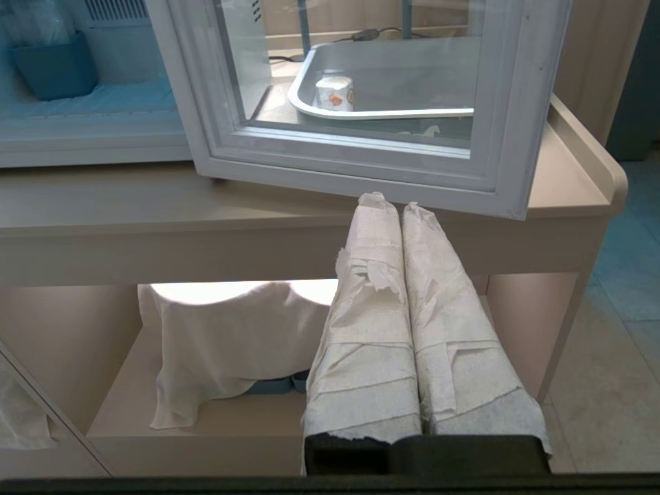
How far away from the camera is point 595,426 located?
3.880 feet

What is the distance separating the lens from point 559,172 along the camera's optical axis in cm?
51.5

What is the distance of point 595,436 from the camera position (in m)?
1.164

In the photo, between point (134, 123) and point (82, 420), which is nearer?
point (134, 123)

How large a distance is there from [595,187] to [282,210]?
35.6 centimetres

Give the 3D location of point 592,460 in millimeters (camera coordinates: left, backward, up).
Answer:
(-689, -1120, -559)

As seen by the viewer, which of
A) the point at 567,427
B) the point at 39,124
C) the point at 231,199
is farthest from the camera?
the point at 567,427

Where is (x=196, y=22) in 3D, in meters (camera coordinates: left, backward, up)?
(0.127, -0.437, 0.216)

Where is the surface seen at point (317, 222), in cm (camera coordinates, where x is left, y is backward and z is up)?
(1.3, -50.0, 2.8)

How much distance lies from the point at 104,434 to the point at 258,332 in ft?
1.244

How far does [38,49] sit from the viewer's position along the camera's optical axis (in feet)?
2.110

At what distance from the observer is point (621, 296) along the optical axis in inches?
58.24

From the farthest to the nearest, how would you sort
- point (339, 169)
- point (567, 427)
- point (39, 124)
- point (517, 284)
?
point (567, 427), point (517, 284), point (39, 124), point (339, 169)

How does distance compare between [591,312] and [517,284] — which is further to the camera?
[591,312]

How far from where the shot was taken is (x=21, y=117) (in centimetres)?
64.8

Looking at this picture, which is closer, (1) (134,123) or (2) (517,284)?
(1) (134,123)

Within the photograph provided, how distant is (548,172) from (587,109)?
73.2cm

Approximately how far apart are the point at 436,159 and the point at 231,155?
0.230 meters

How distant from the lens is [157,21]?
0.443 metres

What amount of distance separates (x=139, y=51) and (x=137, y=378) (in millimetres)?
637

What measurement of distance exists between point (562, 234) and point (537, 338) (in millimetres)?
263

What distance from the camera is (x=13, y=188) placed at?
0.602m

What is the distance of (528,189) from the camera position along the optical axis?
401mm
